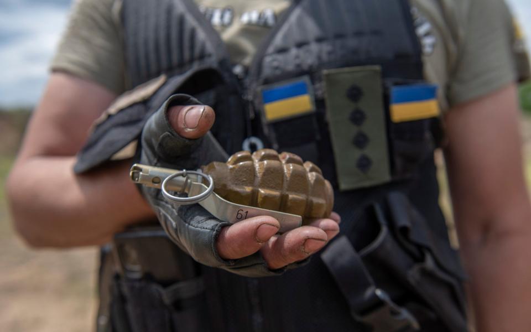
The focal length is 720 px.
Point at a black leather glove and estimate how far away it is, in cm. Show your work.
Position in the image: (193, 216)
Endpoints: (155, 113), (233, 272)
Size in pixels = √((233 − 155)² + (272 − 113)²) = 177 px
True size ≈ 12.9 cm
Distance from the camera = focal length × true size / size in pixels = 720 × 12.9 / 177 = 52.5 cm
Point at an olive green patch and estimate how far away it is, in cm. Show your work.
Position in the image: (357, 125)
Endpoints: (350, 67), (364, 186)
Size in pixels = √((364 − 350)² + (186 − 67)²) = 120 px
True size ≈ 11.8 cm
Distance from the camera = focal length × true size / size in pixels = 720 × 11.8 / 120 = 70.8 cm
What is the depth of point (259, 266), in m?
0.516
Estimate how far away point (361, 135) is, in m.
0.712
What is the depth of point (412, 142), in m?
0.730
